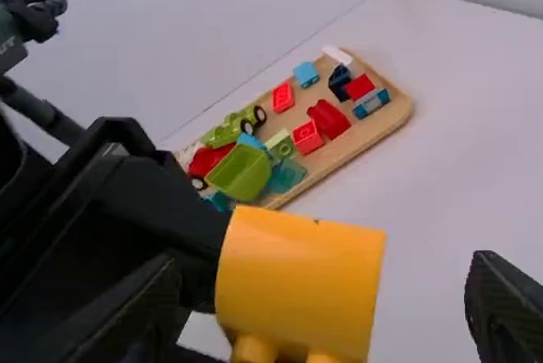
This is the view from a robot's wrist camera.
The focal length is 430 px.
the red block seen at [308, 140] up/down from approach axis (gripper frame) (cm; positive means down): 17.1
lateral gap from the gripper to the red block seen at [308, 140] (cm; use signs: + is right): -2.0
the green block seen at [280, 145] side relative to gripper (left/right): left
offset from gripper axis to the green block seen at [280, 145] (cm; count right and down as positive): [-5.5, 18.3]
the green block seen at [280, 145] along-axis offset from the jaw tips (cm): 38.7
